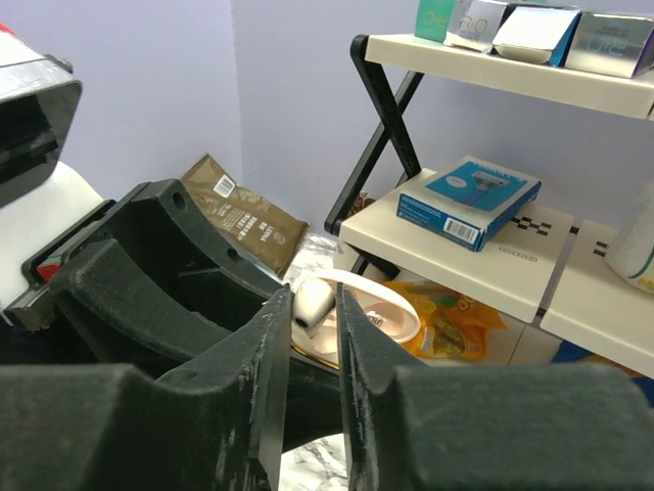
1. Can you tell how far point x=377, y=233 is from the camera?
about 46.8 cm
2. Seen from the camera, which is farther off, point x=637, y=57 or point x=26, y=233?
point x=637, y=57
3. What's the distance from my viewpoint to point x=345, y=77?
about 70.5 cm
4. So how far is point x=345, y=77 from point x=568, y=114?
about 35.9 cm
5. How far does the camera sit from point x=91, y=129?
about 63.3 cm
